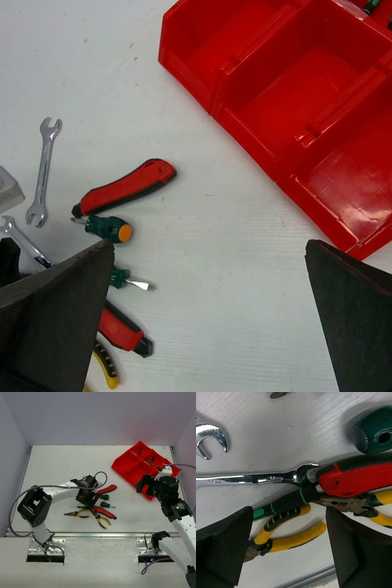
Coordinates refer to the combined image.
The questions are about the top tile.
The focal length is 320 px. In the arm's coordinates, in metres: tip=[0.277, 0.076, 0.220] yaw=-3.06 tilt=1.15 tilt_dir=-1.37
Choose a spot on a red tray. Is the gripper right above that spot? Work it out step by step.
Red tray: pixel (371, 163)
Spot straight below the gripper: (264, 275)
Error right in the picture ≈ 0.128 m
Error up in the picture ≈ 0.117 m
Picture right, in the arm's axes = (cos(yaw), sin(yaw)) = (cos(-3.06), sin(-3.06)) = (-0.997, -0.082)
Picture up, in the arm's axes = (-sin(yaw), cos(yaw)) = (0.082, -0.997)
Move = error right × picture right + error up × picture up = 0.128 × (-0.997, -0.082) + 0.117 × (0.082, -0.997) = (-0.118, -0.127) m
Target = tip + move = (0.277, 0.076) + (-0.118, -0.127) = (0.159, -0.051) m
Length of the move = √((-0.118)² + (-0.127)²) = 0.173 m
Lined up (within 0.02 m)? 0.173 ≥ 0.02, so no
